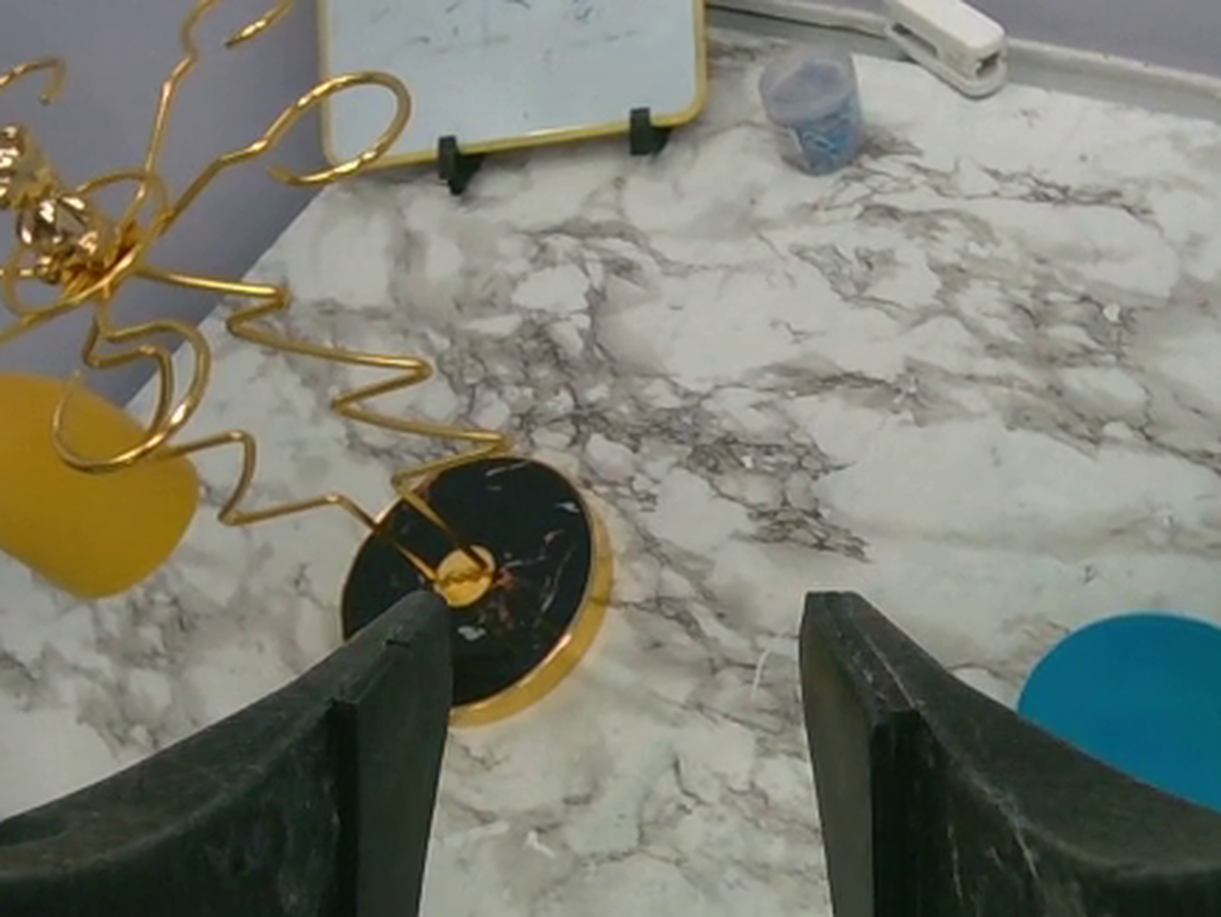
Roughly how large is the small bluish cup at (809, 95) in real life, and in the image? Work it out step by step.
True size ≈ 7.9 cm
Edge pixels: (803, 48), (821, 173)
Size in the image = √((821 − 803)² + (173 − 48)²) = 126 px
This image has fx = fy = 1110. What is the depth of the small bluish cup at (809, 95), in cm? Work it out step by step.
Distance = focal length × true size / size in the image = 1110 × 7.9 / 126 = 69.6 cm
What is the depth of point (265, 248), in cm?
88.1
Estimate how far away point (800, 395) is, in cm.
61.0
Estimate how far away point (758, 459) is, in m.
0.596
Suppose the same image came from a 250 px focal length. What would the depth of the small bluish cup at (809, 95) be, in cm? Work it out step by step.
Distance = focal length × true size / size in the image = 250 × 7.9 / 126 = 15.7 cm
